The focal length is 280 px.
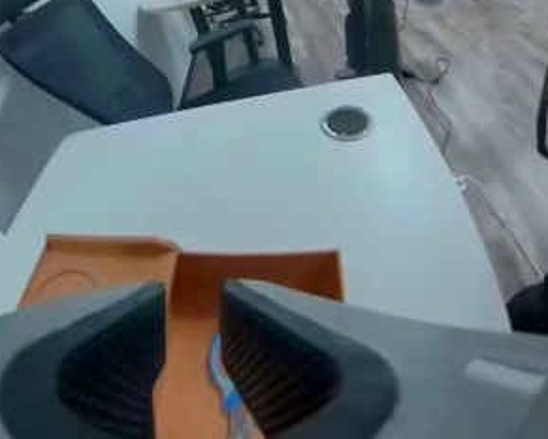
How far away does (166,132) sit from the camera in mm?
400

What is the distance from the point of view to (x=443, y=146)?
1.209 meters

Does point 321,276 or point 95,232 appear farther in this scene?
point 95,232

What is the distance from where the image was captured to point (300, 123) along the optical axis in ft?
1.183

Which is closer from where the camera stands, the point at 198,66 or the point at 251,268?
the point at 251,268

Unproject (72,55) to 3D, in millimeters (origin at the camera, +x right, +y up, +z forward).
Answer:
(-461, 371, 473)

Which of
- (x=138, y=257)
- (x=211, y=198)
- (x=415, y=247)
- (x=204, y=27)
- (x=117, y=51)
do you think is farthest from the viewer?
(x=204, y=27)

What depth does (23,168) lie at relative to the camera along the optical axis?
1.741 feet

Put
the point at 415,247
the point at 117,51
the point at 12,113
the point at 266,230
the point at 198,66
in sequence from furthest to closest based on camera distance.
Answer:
the point at 198,66, the point at 117,51, the point at 12,113, the point at 266,230, the point at 415,247

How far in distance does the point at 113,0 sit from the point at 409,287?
1.441m

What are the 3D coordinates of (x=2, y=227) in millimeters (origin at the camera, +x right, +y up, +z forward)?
(-611, -56, 479)

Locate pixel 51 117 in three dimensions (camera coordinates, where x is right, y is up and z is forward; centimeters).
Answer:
(-63.4, 27.0, 61.5)

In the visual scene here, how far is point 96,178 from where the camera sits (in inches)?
14.72

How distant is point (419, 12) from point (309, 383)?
260.1 cm

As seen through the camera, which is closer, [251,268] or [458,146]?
[251,268]

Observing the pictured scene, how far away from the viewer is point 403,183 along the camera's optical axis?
0.294m

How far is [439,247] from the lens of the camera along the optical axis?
0.841 ft

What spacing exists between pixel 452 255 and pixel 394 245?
0.052 metres

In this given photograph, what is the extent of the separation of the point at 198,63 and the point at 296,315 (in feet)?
6.983

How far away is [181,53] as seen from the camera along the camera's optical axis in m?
1.702

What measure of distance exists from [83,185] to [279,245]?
314 mm

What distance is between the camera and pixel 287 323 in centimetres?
8.6

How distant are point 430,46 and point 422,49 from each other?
8.1cm
